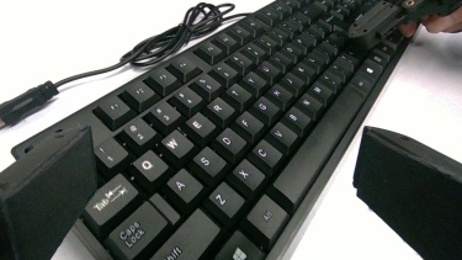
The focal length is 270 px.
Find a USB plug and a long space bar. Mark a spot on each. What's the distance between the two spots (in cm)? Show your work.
USB plug: pixel (16, 107), depth ~ 15.5 cm
Long space bar: pixel (292, 184), depth ~ 14.2 cm
Gap across the image ~ 16.2 cm
Depth gap = 15.5 - 14.2 = 1.3 cm
Distance = sqrt(gap across the image**2 + depth gap**2) = sqrt(16.2**2 + 1.3**2) = 16.3 cm
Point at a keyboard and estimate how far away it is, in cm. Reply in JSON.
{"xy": [223, 132], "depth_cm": 15.4}
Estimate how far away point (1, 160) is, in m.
0.14
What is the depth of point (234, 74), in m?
0.19
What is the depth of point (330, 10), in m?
0.28
